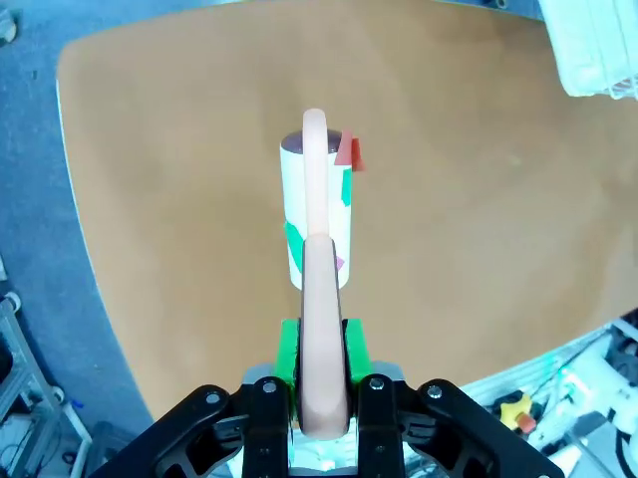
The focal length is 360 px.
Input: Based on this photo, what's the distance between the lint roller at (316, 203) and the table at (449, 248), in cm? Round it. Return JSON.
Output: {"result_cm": 35}
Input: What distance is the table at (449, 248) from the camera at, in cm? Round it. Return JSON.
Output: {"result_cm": 47}
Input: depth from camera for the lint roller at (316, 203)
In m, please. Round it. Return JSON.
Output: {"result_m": 0.17}
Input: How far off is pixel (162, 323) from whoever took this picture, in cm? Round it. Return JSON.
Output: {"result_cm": 43}
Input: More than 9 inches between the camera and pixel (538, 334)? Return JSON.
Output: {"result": true}
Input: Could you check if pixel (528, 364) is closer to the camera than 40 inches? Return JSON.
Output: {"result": true}
